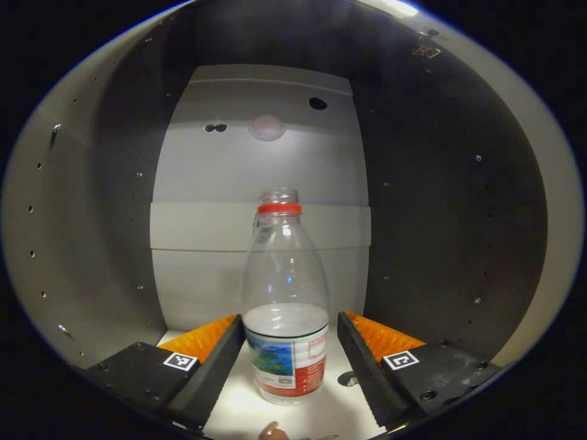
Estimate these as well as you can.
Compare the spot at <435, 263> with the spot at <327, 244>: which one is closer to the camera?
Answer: The spot at <435, 263>.
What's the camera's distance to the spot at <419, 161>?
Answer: 20.6 centimeters.
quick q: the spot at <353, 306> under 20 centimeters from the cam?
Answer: No.
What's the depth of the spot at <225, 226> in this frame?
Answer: 25.5 centimeters.
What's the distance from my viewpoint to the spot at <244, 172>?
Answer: 26.5 centimeters.
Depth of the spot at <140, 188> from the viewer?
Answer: 20.5 centimeters.
